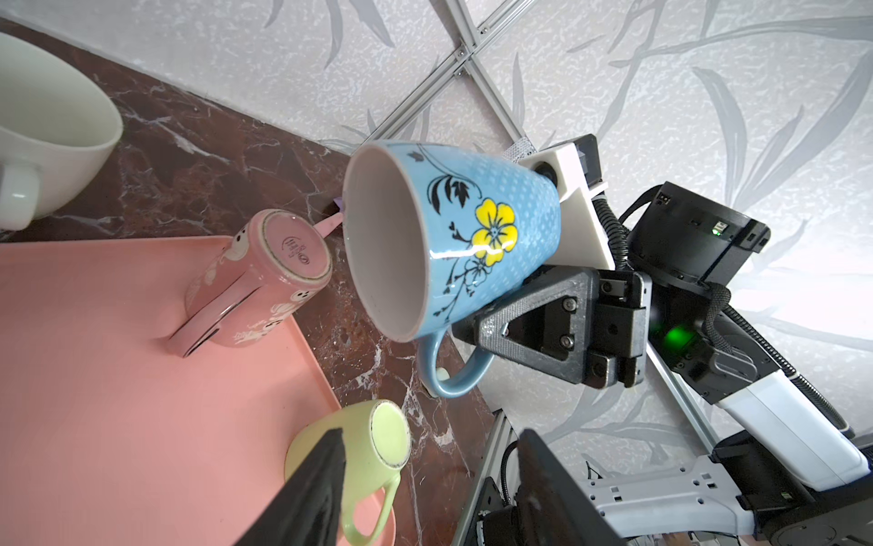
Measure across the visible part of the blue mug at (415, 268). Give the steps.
Physical span ≈ 8.8 cm
Endpoints: (380, 331), (482, 154)
Span in pixels = √((482 − 380)² + (331 − 154)²) = 204 px
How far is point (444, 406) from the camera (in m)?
0.575
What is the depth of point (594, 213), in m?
0.189
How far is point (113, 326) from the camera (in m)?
0.246
